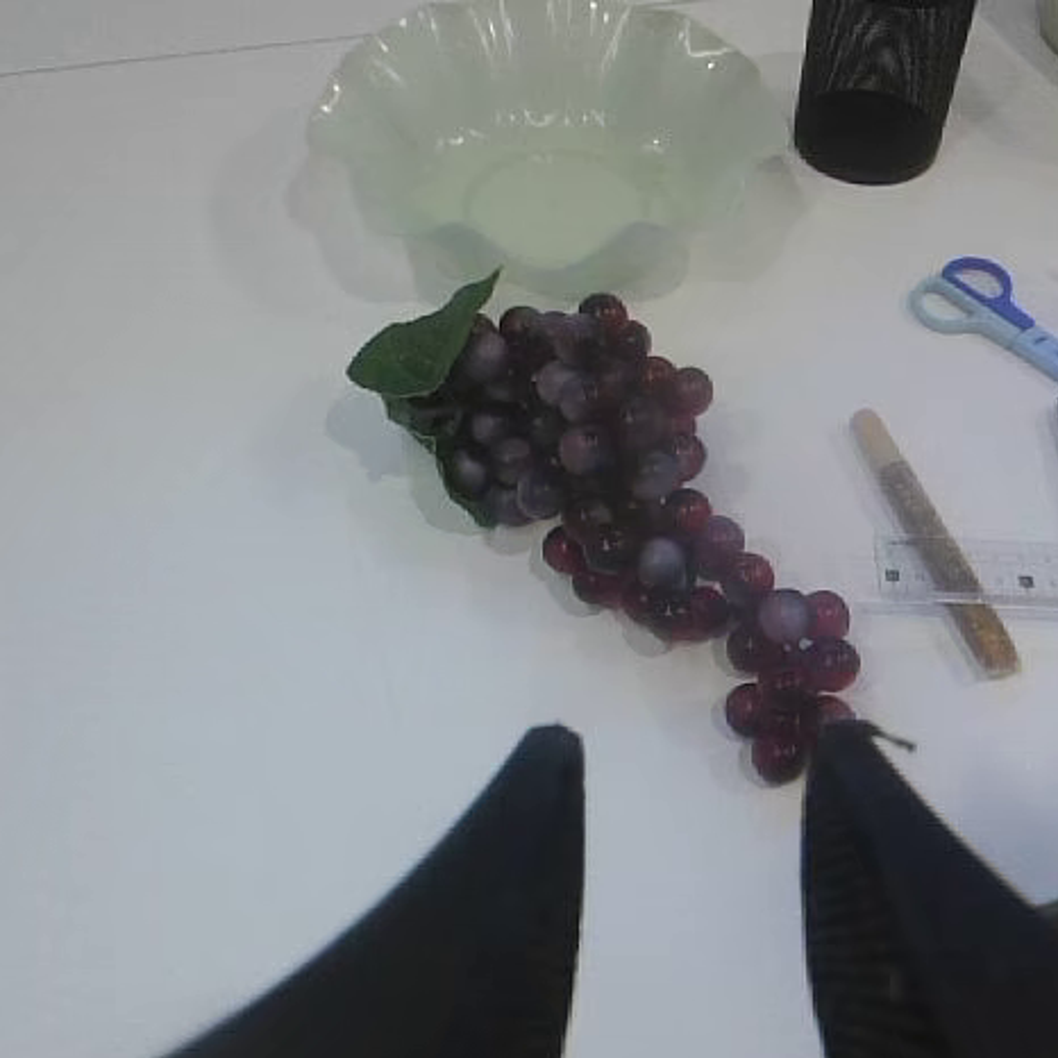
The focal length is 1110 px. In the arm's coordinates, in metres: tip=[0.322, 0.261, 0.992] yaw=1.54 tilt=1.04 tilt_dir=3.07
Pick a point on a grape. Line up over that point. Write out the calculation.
Grape: pixel (786, 611)
Going straight down, the gripper lands: below the image
Error right in the image ≈ 0.047 m
Error up in the image ≈ 0.156 m
Image right, in the arm's axes = (cos(yaw), sin(yaw)) = (cos(1.54), sin(1.54)) = (0.031, 1.000)
Image up, in the arm's axes = (-sin(yaw), cos(yaw)) = (-1.000, 0.031)
Move = error right × image right + error up × image up = 0.047 × (0.031, 1.000) + 0.156 × (-1.000, 0.031) = (-0.155, 0.052) m
Target = tip + move = (0.322, 0.261) + (-0.155, 0.052) = (0.167, 0.313) m
Distance to move = √((-0.155)² + 0.052²) = 0.163 m
Lined up to begin with (within 0.02 m)? 0.163 ≥ 0.02, so no
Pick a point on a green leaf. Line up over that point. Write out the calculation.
Green leaf: pixel (407, 357)
Going straight down, the gripper lands: below the image
Error right in the image ≈ -0.092 m
Error up in the image ≈ 0.254 m
Image right, in the arm's axes = (cos(yaw), sin(yaw)) = (cos(1.54), sin(1.54)) = (0.031, 1.000)
Image up, in the arm's axes = (-sin(yaw), cos(yaw)) = (-1.000, 0.031)
Move = error right × image right + error up × image up = -0.092 × (0.031, 1.000) + 0.254 × (-1.000, 0.031) = (-0.257, -0.084) m
Target = tip + move = (0.322, 0.261) + (-0.257, -0.084) = (0.065, 0.177) m
Distance to move = √((-0.257)² + (-0.084)²) = 0.270 m
Lined up to begin with (within 0.02 m)? 0.270 ≥ 0.02, so no
